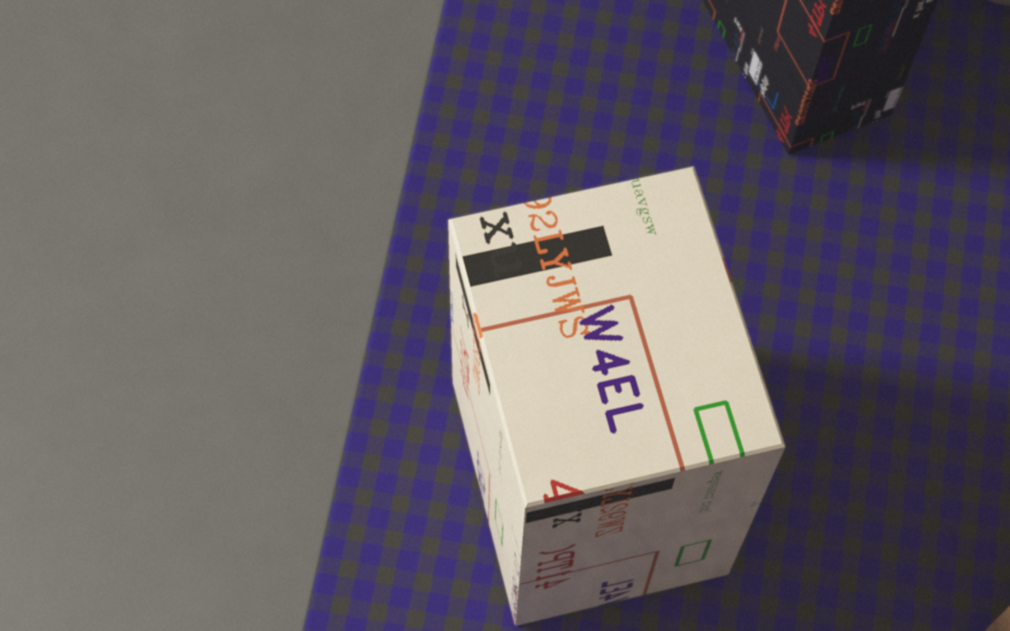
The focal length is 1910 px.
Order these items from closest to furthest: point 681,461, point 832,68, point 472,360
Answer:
1. point 681,461
2. point 472,360
3. point 832,68

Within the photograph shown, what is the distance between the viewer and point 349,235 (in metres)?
1.536

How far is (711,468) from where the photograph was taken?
46.2 centimetres

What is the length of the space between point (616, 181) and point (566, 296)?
5.84 inches

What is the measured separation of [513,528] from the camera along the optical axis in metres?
0.495

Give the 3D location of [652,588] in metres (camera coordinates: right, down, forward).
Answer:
(0.043, 0.080, 0.556)

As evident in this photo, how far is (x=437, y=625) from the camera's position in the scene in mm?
557

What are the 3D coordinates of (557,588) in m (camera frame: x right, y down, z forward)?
(0.015, 0.076, 0.529)

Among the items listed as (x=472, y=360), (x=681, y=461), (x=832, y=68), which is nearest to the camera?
(x=681, y=461)

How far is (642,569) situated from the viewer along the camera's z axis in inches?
21.04

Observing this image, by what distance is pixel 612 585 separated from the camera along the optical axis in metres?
0.542

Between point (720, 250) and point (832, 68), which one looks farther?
point (832, 68)

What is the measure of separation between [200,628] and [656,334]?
3.269 feet

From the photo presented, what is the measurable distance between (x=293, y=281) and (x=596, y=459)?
1.079 meters

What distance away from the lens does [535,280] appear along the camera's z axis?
1.564 ft

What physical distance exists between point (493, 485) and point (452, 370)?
0.237ft

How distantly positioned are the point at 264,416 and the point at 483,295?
1.018 m

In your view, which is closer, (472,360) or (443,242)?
(472,360)

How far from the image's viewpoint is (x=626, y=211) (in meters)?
0.485

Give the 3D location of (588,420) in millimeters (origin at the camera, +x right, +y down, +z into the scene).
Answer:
(20, 25, 462)

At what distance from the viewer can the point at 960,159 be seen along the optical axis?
622 mm

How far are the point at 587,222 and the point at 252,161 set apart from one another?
3.631 ft

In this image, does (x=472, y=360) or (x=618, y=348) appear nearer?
(x=618, y=348)
